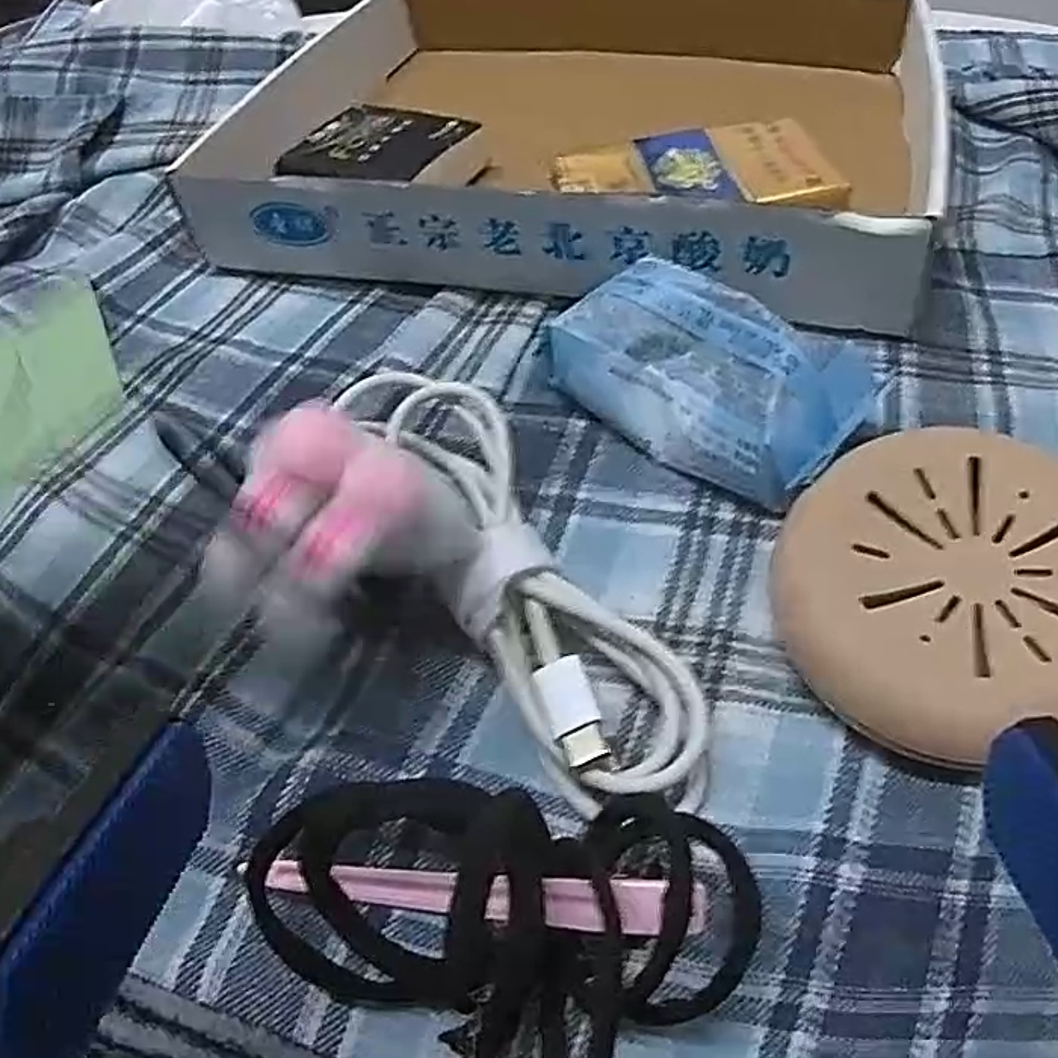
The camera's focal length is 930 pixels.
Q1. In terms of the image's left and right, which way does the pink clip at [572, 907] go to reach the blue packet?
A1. right

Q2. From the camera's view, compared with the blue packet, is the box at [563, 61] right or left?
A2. left

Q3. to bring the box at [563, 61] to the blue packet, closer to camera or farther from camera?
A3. closer

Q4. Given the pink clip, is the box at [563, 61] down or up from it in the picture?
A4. up

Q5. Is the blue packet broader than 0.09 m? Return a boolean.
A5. False

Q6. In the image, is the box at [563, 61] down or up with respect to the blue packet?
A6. up

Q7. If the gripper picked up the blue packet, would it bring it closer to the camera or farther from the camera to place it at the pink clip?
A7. closer

